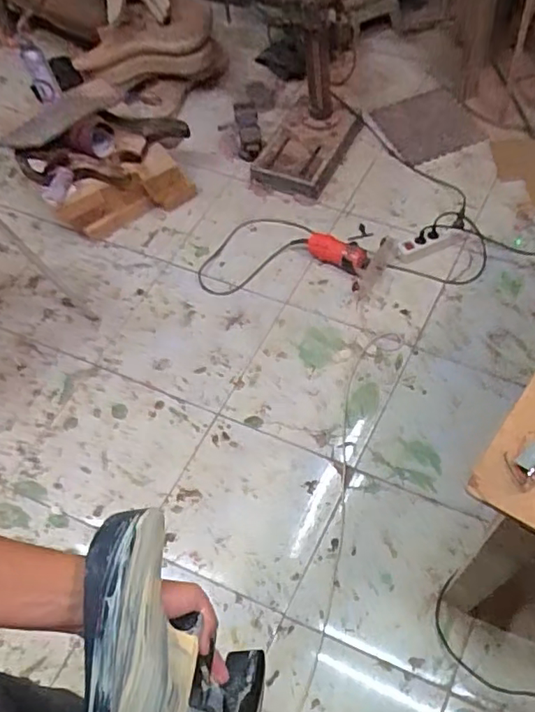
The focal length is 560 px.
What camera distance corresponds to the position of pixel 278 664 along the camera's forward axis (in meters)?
1.10

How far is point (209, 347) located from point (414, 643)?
0.95m

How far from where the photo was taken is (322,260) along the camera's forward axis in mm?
1719

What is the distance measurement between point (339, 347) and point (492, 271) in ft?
1.67

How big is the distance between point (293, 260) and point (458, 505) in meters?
0.89

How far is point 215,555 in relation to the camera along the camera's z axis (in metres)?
1.28

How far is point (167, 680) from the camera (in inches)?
15.77

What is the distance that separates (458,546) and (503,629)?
21.2 centimetres

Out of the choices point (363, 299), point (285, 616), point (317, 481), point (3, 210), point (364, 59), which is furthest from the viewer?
point (364, 59)

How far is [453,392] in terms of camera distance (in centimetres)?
143.5

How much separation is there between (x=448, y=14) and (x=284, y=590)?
2110mm

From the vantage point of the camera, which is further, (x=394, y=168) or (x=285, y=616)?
(x=394, y=168)

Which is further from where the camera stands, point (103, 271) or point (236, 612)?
point (103, 271)

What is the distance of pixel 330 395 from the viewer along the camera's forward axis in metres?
1.49

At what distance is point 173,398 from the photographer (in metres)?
1.55

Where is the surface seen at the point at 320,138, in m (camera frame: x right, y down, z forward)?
(0.191, -0.652, 1.953)

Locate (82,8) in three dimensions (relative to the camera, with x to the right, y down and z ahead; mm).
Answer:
(-577, -1100, 2283)

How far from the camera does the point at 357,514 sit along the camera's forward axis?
1289mm

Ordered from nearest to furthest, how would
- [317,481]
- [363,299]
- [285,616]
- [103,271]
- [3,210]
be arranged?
[285,616], [317,481], [363,299], [103,271], [3,210]

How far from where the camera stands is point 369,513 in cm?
128.5

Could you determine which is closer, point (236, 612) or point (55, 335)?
point (236, 612)

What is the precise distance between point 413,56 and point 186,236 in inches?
43.66

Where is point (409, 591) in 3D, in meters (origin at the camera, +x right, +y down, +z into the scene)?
(0.323, 0.540, 1.150)
